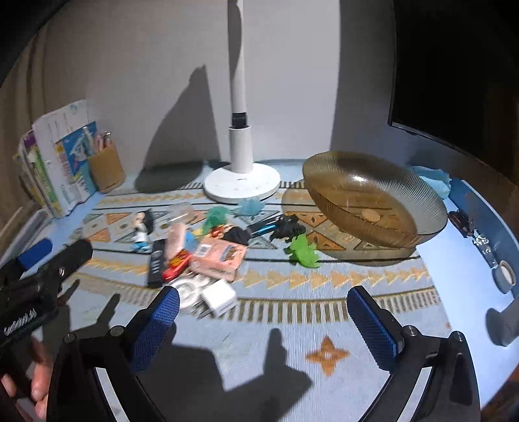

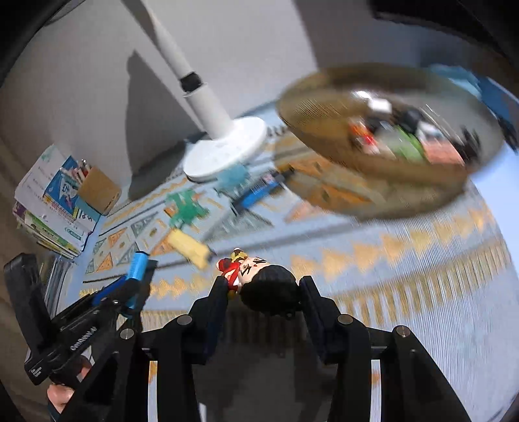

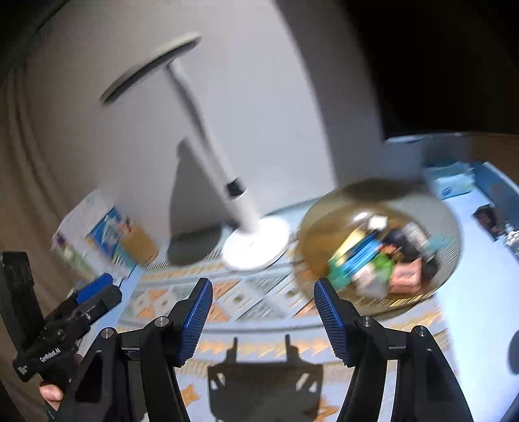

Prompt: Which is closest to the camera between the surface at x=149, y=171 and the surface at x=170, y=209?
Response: The surface at x=149, y=171 is nearer.

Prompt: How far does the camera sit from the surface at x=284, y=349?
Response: Approximately 244 mm.

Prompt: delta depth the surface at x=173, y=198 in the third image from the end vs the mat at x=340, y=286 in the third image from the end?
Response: It's 160 mm deeper.

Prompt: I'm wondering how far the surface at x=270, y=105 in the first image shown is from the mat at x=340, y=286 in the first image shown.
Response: Somewhere around 385 mm.

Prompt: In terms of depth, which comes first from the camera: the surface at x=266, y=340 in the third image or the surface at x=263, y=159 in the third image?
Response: It's the surface at x=266, y=340 in the third image.

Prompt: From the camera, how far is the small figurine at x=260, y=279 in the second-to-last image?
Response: It's roughly 114 mm from the lens.

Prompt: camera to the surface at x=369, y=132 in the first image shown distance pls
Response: 395 mm, roughly.

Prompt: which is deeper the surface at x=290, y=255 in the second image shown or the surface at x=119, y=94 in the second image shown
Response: The surface at x=119, y=94 in the second image shown.

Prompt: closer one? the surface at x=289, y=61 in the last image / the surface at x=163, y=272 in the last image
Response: It's the surface at x=289, y=61 in the last image.

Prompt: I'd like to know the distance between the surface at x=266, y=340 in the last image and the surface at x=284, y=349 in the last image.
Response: About 34 mm apart.

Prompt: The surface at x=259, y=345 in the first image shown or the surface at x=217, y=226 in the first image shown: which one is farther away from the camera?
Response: The surface at x=217, y=226 in the first image shown, I'd say.

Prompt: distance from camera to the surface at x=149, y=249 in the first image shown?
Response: Around 276 mm.

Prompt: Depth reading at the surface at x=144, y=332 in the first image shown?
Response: Somewhere near 64 mm.

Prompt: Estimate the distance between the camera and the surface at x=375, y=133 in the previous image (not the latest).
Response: The camera is 197 mm from the surface at x=375, y=133 in the previous image (not the latest).

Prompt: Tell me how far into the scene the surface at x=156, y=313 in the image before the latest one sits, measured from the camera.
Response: That's 193 mm.

